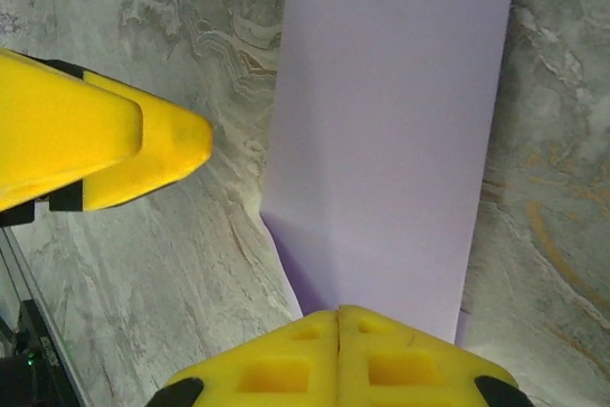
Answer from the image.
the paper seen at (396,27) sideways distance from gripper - right 0.02 meters
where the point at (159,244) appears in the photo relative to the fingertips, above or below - above
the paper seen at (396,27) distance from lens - 0.14 meters
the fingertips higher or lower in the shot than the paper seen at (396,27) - lower
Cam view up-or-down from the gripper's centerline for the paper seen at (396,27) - up
